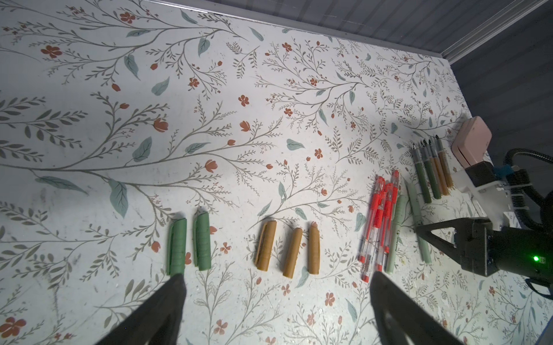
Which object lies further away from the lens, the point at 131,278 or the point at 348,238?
The point at 348,238.
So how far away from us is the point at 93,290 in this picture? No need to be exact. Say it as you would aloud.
Eighteen centimetres.
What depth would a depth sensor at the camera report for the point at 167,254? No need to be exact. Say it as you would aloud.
Twenty-one centimetres.
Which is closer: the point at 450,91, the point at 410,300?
The point at 410,300.
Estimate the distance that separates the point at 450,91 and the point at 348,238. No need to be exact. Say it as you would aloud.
Fifty-eight centimetres.
